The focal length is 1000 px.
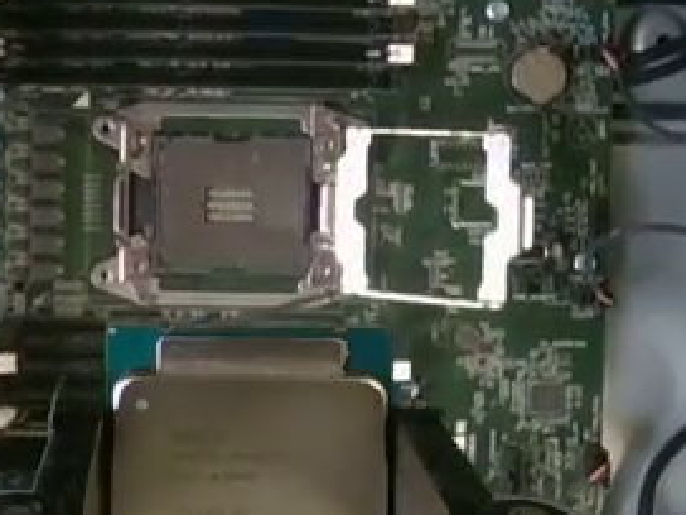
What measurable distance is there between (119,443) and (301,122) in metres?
0.230

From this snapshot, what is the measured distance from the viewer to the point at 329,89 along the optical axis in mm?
374

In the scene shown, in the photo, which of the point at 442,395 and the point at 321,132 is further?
the point at 442,395

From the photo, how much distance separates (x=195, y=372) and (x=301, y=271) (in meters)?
0.223

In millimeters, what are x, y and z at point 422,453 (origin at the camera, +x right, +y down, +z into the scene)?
(11, 27, 149)

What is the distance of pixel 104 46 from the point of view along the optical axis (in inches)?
14.03

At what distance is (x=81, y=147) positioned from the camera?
0.362 metres

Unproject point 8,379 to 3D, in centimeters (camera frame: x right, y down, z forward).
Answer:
(-12.2, 4.5, 35.7)

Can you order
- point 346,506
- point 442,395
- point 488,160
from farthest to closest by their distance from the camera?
point 442,395, point 488,160, point 346,506

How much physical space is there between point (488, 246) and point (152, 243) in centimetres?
12.1

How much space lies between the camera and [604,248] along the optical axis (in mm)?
402

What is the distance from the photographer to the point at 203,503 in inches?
6.34

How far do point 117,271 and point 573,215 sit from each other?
174mm

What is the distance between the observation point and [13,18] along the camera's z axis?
0.342 meters

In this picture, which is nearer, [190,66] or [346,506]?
[346,506]

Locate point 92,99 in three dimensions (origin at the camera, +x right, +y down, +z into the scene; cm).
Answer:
(-9.3, -5.8, 36.0)

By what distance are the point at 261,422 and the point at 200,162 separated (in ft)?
0.724

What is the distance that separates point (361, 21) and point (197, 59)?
62 millimetres

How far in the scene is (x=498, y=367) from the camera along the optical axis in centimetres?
40.3

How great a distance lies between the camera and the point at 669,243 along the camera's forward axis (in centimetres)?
42.3

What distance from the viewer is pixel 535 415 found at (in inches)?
16.10

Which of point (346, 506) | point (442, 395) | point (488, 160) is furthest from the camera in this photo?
point (442, 395)
